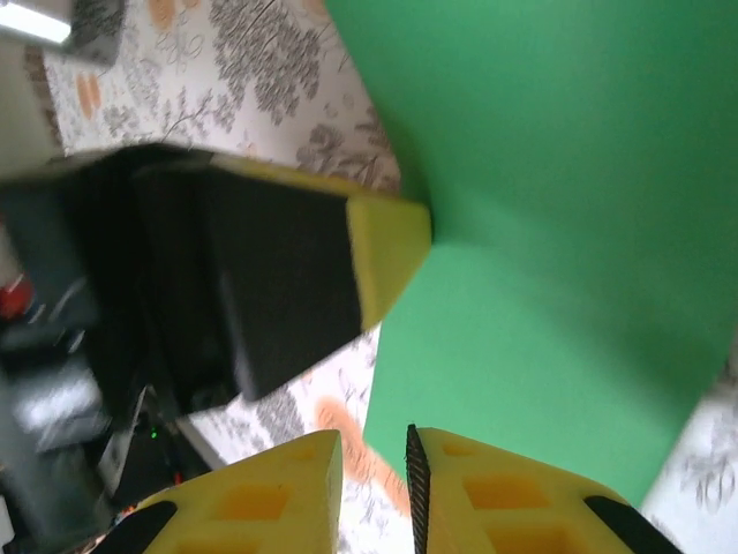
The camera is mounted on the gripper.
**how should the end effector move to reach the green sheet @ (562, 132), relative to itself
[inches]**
1.7 inches to the right; 2.3 inches up; 1.5 inches forward

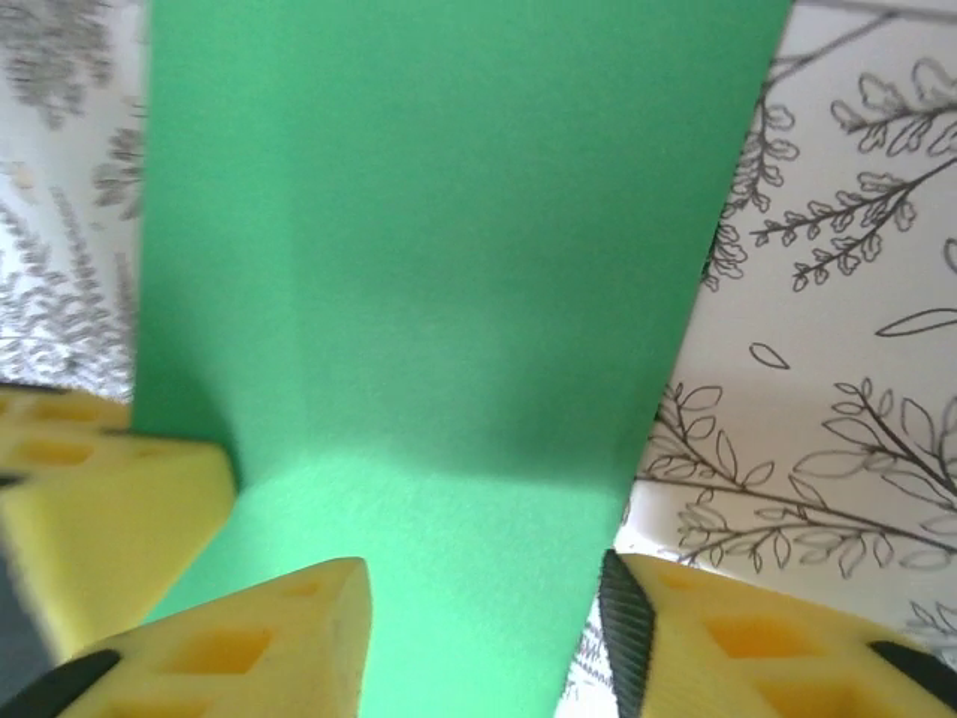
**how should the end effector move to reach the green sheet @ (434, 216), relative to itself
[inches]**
0.4 inches to the left; 2.1 inches up; 1.1 inches forward

